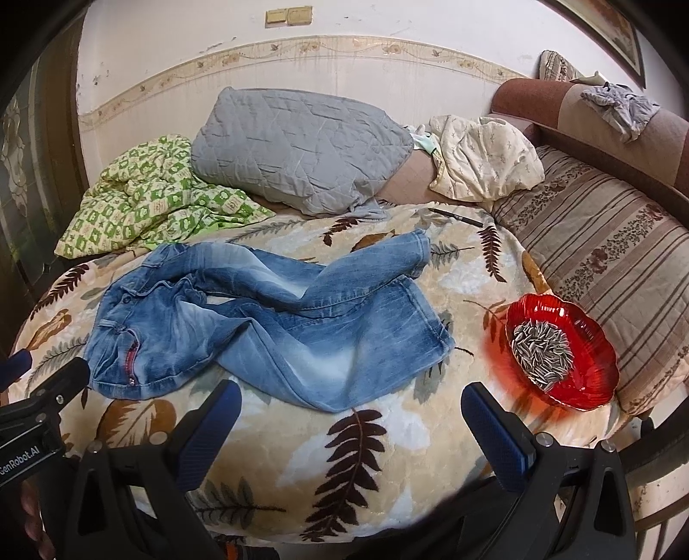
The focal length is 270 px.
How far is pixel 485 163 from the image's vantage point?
611mm

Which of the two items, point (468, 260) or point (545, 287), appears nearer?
point (545, 287)

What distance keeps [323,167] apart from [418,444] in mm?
561

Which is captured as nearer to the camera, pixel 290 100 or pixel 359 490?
pixel 359 490

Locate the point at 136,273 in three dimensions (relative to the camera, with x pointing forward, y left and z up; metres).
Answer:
(0.370, 0.389, 0.055)

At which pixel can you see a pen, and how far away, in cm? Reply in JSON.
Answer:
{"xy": [457, 216], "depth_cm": 63.2}

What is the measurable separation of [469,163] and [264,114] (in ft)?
1.951

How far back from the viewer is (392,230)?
55.6 cm

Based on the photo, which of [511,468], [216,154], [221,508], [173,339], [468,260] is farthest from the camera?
[216,154]

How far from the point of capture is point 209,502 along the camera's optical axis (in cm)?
17.7

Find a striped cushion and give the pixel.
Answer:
[612,267]

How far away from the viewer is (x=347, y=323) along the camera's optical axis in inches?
13.64

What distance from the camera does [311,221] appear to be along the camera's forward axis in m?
0.575

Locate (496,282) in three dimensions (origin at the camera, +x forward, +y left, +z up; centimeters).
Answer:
(43.2, -27.3, 3.9)

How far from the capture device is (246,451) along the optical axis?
0.217 m

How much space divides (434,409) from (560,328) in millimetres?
266

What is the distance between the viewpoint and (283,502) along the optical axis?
7.39 inches

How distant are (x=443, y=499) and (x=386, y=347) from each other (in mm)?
179

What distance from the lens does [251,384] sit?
261mm
